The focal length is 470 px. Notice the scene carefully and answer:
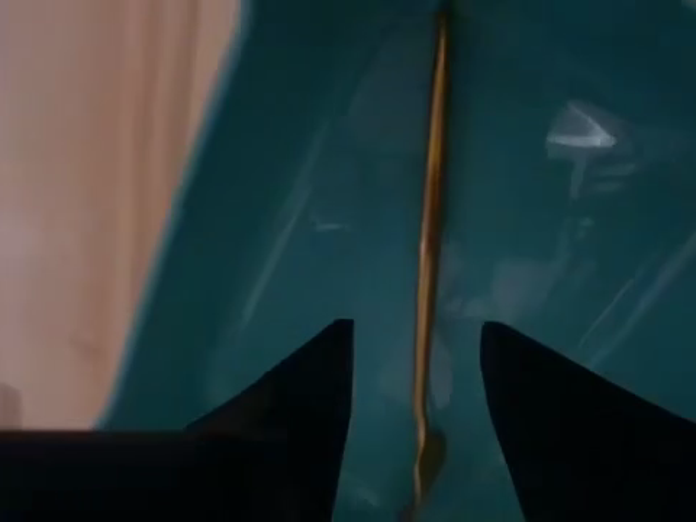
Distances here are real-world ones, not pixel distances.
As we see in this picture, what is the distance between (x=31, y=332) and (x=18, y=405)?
0.045 metres

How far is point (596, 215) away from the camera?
13.4 centimetres

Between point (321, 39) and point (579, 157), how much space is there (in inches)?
3.17

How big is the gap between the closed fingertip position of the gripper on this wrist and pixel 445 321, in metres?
0.052

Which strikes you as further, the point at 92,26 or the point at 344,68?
the point at 92,26

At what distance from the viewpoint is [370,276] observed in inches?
6.30

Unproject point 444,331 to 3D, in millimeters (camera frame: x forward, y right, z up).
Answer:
(160, 33, -24)

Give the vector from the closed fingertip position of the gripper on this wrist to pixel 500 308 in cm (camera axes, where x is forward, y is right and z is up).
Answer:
(4.3, 3.2, 0.5)

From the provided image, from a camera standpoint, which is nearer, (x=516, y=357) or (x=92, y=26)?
(x=516, y=357)

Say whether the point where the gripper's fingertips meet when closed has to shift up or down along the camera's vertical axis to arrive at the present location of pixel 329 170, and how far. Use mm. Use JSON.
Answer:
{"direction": "up", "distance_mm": 49}

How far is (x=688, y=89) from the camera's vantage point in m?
0.117

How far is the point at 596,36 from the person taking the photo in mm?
117

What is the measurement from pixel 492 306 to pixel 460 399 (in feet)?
0.129

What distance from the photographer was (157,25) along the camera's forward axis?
6.03 inches

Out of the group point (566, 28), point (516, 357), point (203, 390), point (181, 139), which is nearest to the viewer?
point (516, 357)

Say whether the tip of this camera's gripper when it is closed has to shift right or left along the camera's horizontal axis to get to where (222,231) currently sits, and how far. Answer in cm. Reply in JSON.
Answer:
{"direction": "left", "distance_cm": 5.7}

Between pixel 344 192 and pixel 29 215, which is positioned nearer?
pixel 344 192

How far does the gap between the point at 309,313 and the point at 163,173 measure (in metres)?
0.071

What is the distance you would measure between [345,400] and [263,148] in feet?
0.278

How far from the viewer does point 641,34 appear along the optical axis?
0.374 ft

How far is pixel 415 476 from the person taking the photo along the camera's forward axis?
18.2cm

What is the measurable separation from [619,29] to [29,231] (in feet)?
0.710

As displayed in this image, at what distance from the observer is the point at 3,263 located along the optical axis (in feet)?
0.670

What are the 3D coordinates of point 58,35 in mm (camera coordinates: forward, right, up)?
(163, -96, 75)

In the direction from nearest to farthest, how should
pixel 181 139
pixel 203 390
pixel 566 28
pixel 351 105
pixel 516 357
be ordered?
pixel 516 357, pixel 566 28, pixel 351 105, pixel 181 139, pixel 203 390

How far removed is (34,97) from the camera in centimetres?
17.4

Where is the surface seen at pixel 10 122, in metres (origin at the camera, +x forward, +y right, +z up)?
(0.180, -0.122, 0.050)
